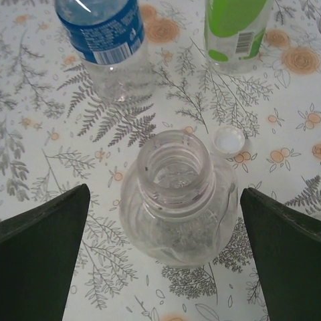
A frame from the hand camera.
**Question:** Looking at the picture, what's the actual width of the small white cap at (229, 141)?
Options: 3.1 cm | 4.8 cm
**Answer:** 3.1 cm

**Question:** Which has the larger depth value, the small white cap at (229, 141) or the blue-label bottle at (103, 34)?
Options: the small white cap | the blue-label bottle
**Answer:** the small white cap

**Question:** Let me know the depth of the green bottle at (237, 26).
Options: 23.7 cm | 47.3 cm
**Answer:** 23.7 cm

